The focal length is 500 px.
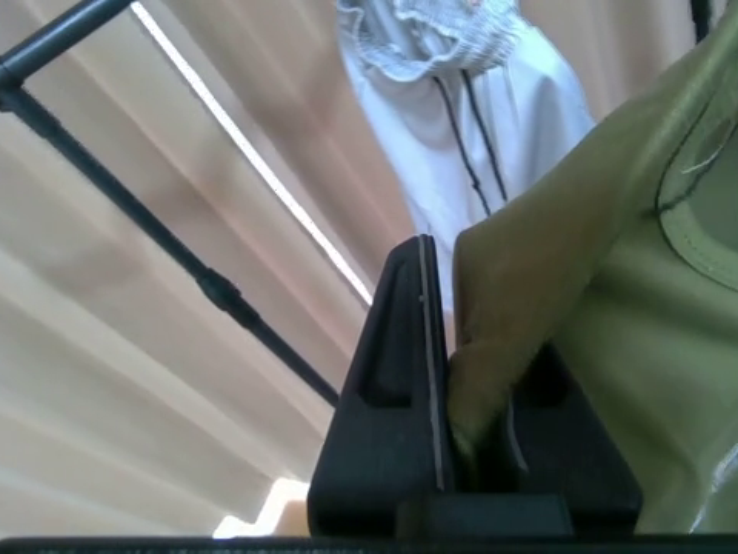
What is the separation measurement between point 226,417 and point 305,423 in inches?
7.95

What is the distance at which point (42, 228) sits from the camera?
82.3 cm

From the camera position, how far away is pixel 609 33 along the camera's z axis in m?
0.901

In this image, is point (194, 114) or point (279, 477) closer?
point (194, 114)

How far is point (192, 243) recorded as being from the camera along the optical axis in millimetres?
904

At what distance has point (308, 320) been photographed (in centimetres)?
108.2

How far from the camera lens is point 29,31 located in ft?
2.236

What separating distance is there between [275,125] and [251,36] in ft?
0.431

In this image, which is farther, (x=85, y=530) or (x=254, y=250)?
(x=85, y=530)

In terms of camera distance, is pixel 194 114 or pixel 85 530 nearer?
pixel 194 114

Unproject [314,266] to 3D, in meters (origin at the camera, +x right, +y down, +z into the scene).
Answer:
(-0.105, -0.020, 0.997)

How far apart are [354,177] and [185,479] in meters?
0.864

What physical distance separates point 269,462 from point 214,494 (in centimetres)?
16.5

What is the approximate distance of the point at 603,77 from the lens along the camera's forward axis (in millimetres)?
951

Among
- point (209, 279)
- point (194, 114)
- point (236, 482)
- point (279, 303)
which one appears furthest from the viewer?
point (236, 482)

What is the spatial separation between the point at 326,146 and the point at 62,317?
1.801 feet

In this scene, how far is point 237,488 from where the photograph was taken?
1.361 metres

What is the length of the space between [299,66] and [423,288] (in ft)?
2.556

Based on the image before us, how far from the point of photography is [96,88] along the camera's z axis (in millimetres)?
744

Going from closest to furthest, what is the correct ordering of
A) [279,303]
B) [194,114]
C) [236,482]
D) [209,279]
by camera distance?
[209,279]
[194,114]
[279,303]
[236,482]

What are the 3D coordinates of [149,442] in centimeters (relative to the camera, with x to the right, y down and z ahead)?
(-48.3, 36.6, 115.6)

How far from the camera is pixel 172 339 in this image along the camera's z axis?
3.326ft

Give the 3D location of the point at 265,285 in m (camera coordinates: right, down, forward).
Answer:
(-0.200, 0.016, 1.001)
